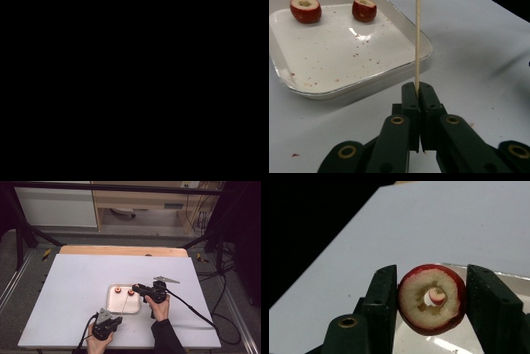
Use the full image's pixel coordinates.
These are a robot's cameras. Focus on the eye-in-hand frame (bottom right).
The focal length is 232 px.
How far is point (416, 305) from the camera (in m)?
0.08
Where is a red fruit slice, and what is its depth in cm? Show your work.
Pixel: (416, 314)
Edges: (431, 264), (431, 333)
Apparent size = 333 − 264 = 69 px
Real size ≈ 2.4 cm
Distance from the camera = focal length × real size / apparent size = 232 × 2.4 / 69 = 8.1 cm
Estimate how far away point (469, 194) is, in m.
0.36
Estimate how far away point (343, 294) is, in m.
0.37
